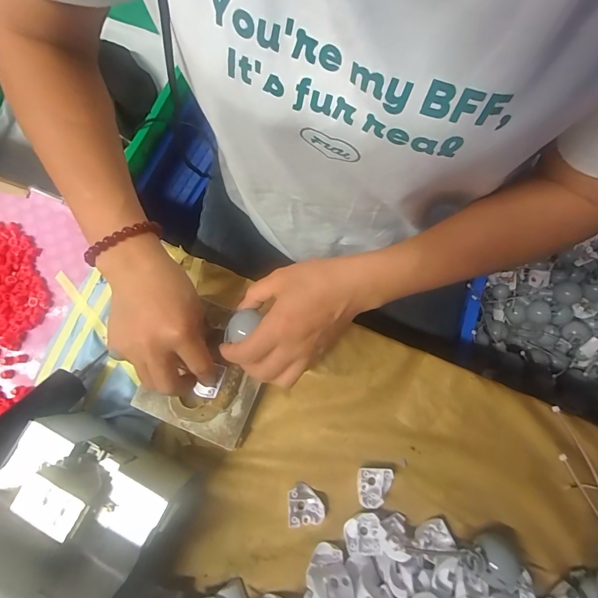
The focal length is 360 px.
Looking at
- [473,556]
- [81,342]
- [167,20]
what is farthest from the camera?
[81,342]

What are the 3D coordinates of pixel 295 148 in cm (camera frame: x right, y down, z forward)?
(-0.3, -10.5, 24.4)

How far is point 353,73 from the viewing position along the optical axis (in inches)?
6.93

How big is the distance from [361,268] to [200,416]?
7.69 inches

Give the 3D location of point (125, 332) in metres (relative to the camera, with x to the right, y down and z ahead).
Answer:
(-0.128, 0.025, 0.261)

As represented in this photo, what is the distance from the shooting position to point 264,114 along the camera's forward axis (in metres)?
0.218

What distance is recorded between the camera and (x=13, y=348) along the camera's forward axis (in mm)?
355

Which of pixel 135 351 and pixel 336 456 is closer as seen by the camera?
pixel 135 351

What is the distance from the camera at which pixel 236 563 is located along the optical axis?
32.6 cm

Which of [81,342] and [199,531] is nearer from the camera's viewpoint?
[199,531]

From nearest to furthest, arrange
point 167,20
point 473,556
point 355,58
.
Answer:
point 355,58
point 167,20
point 473,556

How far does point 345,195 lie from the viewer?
0.982 feet

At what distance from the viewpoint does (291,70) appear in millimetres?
187

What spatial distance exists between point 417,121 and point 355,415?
0.851 ft

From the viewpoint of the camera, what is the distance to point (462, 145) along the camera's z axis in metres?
0.186

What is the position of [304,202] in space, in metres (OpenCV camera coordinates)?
(0.005, -0.090, 0.332)

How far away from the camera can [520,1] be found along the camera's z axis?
137 mm

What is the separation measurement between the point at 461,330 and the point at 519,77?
40.3 centimetres

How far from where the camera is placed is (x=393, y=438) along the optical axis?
1.122ft

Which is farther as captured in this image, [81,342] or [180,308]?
[81,342]

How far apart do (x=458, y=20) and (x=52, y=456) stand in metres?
0.378

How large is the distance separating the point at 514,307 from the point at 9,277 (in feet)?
2.185

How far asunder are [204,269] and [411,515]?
1.011 feet
